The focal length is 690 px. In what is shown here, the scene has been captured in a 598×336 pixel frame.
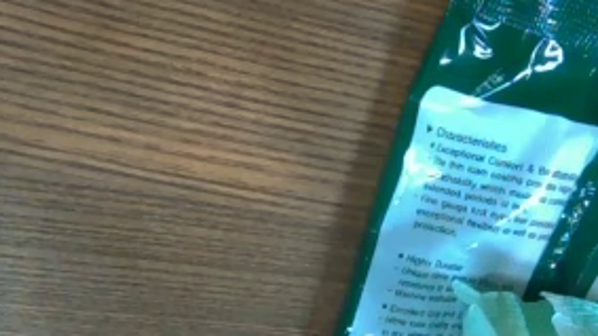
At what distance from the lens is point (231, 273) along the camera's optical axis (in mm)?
191

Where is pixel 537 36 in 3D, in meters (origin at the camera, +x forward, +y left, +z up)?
(0.191, -0.061, 0.033)

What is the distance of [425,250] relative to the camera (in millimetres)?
192

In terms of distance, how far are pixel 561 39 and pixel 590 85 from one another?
15mm

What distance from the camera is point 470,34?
0.187m

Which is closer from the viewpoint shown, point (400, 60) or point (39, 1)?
point (39, 1)

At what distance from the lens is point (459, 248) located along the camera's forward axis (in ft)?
0.637

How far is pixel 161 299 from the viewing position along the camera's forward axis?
0.188m

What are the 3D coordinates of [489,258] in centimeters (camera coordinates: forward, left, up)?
(19.8, -5.2, -2.6)

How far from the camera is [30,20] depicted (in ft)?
0.533

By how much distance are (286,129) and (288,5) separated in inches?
1.24

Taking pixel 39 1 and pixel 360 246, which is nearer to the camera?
pixel 39 1

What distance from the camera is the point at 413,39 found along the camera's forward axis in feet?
0.621

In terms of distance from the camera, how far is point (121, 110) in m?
0.173

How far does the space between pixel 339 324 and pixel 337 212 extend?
0.104ft

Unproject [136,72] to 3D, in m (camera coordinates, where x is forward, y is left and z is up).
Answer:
(0.172, 0.041, 0.024)

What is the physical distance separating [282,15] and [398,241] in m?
0.067

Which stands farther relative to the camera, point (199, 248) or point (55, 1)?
point (199, 248)

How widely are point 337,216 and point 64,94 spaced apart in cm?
8.1

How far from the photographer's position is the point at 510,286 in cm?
20.2

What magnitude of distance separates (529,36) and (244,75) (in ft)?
0.245
